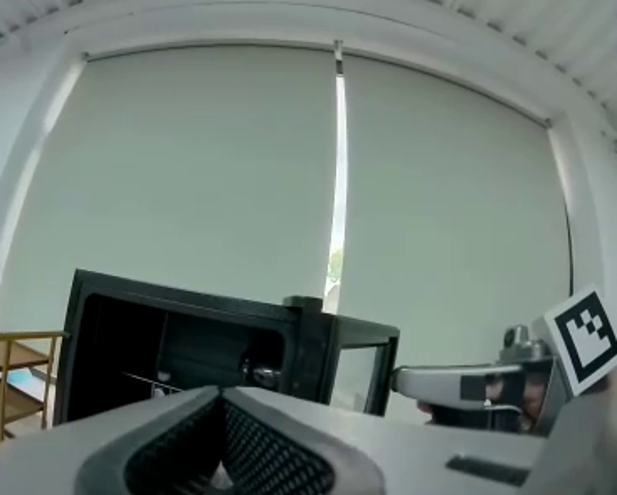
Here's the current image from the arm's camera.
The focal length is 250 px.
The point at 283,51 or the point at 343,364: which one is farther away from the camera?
point at 283,51
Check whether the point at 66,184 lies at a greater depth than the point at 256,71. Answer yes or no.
no
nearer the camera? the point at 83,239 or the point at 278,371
point at 278,371
